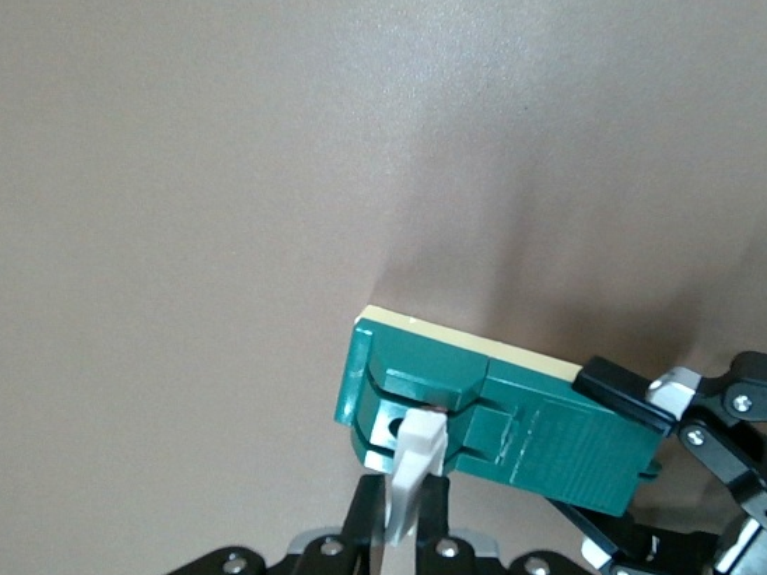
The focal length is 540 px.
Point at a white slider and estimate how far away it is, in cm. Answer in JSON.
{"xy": [417, 456], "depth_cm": 16.1}
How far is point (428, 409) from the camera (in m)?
0.181
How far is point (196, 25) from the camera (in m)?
0.197
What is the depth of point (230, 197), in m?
0.215
